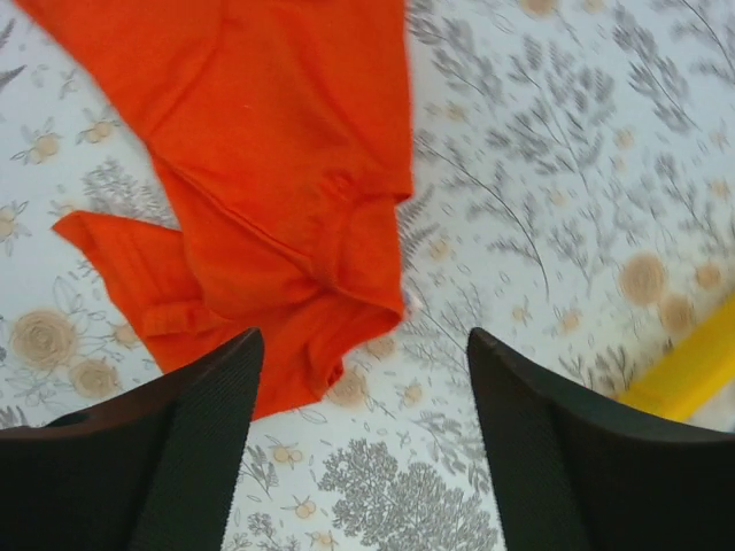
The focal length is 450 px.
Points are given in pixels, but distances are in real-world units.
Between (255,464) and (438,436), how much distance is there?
0.445 ft

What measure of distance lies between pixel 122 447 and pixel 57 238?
28.7cm

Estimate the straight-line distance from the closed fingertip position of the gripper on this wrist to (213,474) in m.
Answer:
0.06

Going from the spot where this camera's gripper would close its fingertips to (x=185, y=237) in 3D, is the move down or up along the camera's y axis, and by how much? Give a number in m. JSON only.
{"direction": "up", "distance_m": 0.047}

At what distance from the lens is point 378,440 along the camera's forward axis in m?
0.33

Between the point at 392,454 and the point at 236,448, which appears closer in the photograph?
the point at 236,448

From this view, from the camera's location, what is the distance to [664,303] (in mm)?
348

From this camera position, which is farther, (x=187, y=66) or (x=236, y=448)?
(x=187, y=66)

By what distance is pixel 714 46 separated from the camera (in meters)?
0.33

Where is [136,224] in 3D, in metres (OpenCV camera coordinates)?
(-0.152, -0.037, 0.293)

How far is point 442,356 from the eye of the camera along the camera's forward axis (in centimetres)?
33.2

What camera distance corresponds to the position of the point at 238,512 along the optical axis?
32.8 centimetres

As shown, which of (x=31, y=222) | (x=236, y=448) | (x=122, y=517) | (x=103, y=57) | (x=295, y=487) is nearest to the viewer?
(x=122, y=517)

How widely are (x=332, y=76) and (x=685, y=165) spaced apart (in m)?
0.27

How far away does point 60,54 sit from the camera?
0.928 ft

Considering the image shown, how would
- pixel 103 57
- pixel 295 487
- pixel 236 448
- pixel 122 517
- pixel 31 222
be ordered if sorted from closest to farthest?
pixel 122 517, pixel 236 448, pixel 103 57, pixel 31 222, pixel 295 487

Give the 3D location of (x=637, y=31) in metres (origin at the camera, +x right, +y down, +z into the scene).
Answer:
(0.196, -0.181, 0.323)

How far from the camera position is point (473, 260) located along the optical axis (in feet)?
1.07

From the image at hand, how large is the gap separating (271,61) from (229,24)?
34 mm

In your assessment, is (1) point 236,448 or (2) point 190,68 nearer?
(1) point 236,448

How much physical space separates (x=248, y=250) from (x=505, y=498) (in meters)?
0.22

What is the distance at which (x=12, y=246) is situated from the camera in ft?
0.96

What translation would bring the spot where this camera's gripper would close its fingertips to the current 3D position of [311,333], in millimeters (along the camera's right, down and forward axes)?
(-35, 15, 146)

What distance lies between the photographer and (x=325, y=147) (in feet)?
0.92

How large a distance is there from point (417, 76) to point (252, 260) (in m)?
0.17

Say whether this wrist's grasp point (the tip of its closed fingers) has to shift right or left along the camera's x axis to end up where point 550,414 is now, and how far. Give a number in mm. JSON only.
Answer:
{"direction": "right", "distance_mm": 35}

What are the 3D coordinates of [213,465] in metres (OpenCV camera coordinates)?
(-0.036, 0.043, 0.104)
